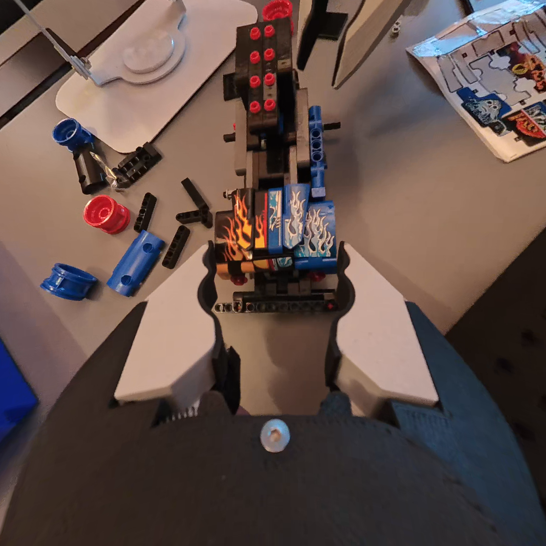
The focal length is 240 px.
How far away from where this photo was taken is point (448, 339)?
0.502 feet

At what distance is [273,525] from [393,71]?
0.309 metres

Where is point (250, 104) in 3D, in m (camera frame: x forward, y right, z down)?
(0.126, -0.012, -0.090)

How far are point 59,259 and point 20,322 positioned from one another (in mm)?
64

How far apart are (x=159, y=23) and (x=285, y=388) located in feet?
1.387

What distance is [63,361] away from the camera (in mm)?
208

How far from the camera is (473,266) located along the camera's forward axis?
166 millimetres

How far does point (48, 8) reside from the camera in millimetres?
350

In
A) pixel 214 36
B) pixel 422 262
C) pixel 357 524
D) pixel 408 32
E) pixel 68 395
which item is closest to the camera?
pixel 357 524

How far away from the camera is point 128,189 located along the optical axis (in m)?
0.241

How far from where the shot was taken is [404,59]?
0.712 feet

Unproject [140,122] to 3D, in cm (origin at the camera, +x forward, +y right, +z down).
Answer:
(25.6, -14.1, -16.1)

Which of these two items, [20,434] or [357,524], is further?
[20,434]

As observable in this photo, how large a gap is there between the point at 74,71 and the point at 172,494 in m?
0.456

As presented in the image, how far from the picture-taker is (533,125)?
179mm

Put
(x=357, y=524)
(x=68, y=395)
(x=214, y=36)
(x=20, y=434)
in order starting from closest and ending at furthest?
1. (x=357, y=524)
2. (x=68, y=395)
3. (x=20, y=434)
4. (x=214, y=36)

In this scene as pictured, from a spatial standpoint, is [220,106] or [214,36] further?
[214,36]

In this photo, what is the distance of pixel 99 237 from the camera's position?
23.3cm

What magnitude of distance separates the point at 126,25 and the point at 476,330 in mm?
490

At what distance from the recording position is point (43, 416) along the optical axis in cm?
19.9

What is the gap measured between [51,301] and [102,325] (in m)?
0.062

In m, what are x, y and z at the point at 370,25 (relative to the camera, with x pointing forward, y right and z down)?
(0.125, 0.052, -0.134)

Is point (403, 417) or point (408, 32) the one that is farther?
point (408, 32)
